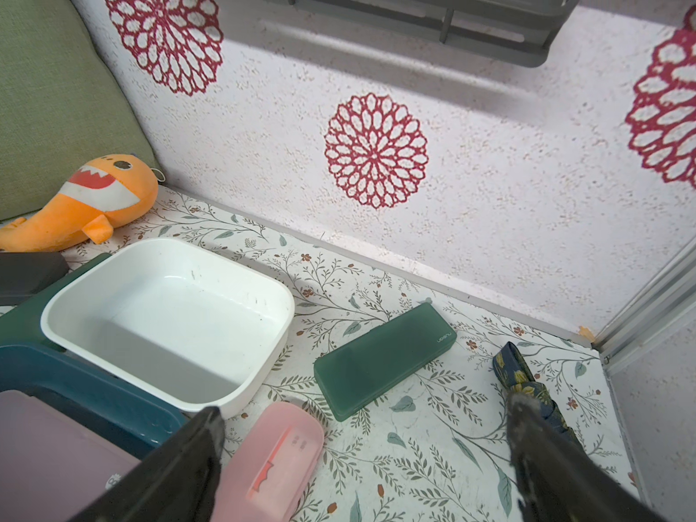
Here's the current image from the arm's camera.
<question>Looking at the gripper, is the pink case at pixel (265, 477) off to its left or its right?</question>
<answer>It's left for the pink case at pixel (265, 477).</answer>
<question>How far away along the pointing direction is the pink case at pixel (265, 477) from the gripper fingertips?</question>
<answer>Still 0.103 meters.</answer>
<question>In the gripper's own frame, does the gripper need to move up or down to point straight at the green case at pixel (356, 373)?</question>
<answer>It's down in the gripper's frame.</answer>
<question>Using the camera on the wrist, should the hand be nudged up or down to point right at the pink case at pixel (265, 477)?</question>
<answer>The answer is down.</answer>
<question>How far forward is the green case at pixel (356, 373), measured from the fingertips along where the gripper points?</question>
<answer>0.206 meters from the fingertips.</answer>
